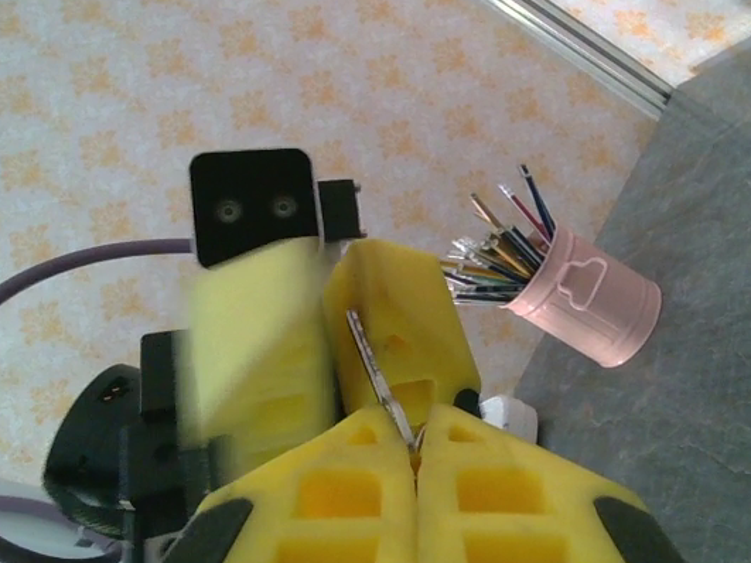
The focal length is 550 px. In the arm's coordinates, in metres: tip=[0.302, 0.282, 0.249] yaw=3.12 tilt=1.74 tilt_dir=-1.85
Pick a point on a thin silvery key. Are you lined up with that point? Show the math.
Thin silvery key: pixel (368, 360)
Spot straight below the gripper: (422, 436)
Gap right in the image ≈ 0.004 m
Gap up in the image ≈ 0.006 m
Image right, in the arm's axes = (cos(yaw), sin(yaw)) = (cos(3.12), sin(3.12)) = (-1.000, 0.022)
Image up, in the arm's axes = (-sin(yaw), cos(yaw)) = (-0.022, -1.000)
Move = gap right × image right + gap up × image up = 0.004 × (-1.000, 0.022) + 0.006 × (-0.022, -1.000) = (-0.004, -0.006) m
Goal = tip + move = (0.302, 0.282) + (-0.004, -0.006) = (0.298, 0.276) m
Length of the move = √((-0.004)² + (-0.006)²) = 0.007 m
Lined up (within 0.02 m)? 0.007 < 0.02, so yes
